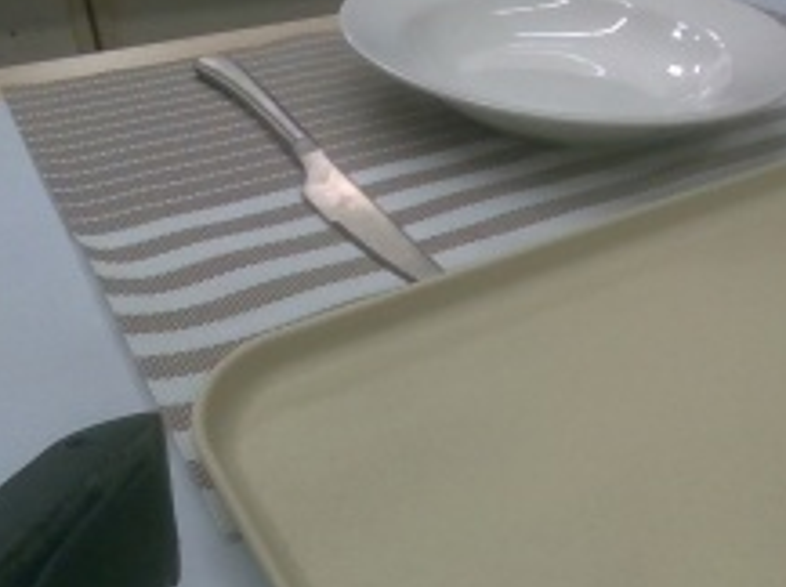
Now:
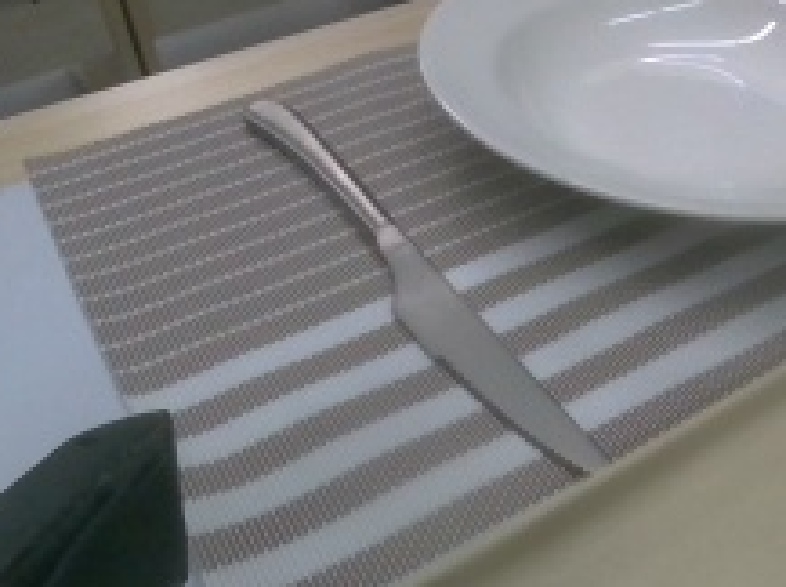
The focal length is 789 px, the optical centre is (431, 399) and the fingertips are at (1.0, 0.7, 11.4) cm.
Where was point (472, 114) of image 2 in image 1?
[375, 52]
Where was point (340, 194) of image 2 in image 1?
[269, 120]
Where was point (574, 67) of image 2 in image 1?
[468, 44]
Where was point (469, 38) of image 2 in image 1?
[383, 9]
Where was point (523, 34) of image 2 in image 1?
[429, 17]
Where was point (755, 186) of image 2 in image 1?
[603, 112]
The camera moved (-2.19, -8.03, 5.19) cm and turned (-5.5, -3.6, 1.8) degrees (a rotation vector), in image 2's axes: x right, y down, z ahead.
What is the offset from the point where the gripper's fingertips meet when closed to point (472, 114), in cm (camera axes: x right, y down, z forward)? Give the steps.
In image 1: (375, 52)
Lens distortion: small
With the camera's turn undone = (375, 52) rotated by (5.5, 3.6, -1.8) degrees = (411, -40)
Disparity in y = -40 - 114 = -154 px
Pixels from centre = -40 - 399 = -439 px
Depth = (focal length × move down - pixels from centre × move ahead) / disparity = (789 × (-8.03) - (-439) × 5.19) / (-154) = (-6335.67 - (-2278.41)) / (-154) = -4057.26 / (-154) = 26.3 cm
Right of the camera = (x - centre x) × depth / focal length = (472 - 431) × 26.3 / 789 = 1.4 cm
Down from the camera = (y - centre y) × depth / focal length = (114 - 399) × 26.3 / 789 = -9.5 cm
Offset = (right, down, depth) - fingertips = (1.4, -9.5, 26.3) - (1.0, 0.7, 11.4) = (0.4, -10.2, 14.9) cm
Would closing now pinch that exact spot? no
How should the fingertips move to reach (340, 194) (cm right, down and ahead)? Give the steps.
In image 1: (269, 120)
Lens distortion: small
With the camera's turn undone = (269, 120) rotated by (5.5, 3.6, -1.8) degrees = (305, 40)
Disparity in y = 40 - 194 = -154 px
Pixels from centre = 40 - 399 = -359 px
Depth = (focal length × move down - pixels from centre × move ahead) / disparity = (789 × (-8.03) - (-359) × 5.19) / (-154) = (-6335.67 - (-1863.21)) / (-154) = -4472.46 / (-154) = 29.0 cm
Right of the camera = (x - centre x) × depth / focal length = (340 - 431) × 29.0 / 789 = -3.3 cm
Down from the camera = (y - centre y) × depth / focal length = (194 - 399) × 29.0 / 789 = -7.5 cm
Offset = (right, down, depth) - fingertips = (-3.3, -7.5, 29.0) - (1.0, 0.7, 11.4) = (-4.3, -8.2, 17.6) cm
Would closing now pinch that exact spot? no
